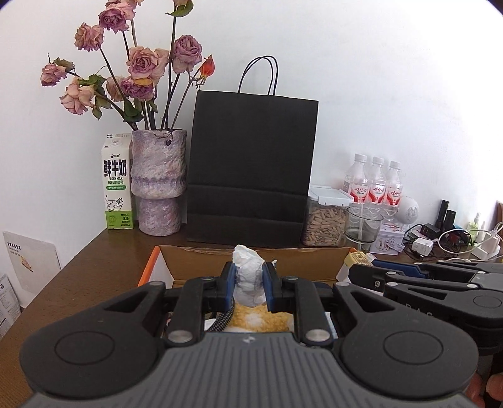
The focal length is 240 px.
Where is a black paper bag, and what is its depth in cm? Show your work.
Pixel: (251, 169)
Edges: (188, 164), (310, 176)
Apparent span = √((310 - 188)² + (176 - 164)²) = 123 px
True span ≈ 25.3 cm
Distance from the camera = focal length · true span / apparent span = 240 · 25.3 / 123 = 49.4 cm
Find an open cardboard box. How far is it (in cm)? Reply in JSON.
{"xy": [209, 262], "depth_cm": 35.8}
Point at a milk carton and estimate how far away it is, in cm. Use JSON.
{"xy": [117, 185], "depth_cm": 48.8}
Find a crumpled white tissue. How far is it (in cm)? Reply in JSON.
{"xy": [248, 276], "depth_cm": 13.7}
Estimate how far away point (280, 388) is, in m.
0.040
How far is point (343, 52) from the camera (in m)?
0.487
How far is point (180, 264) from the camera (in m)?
0.352
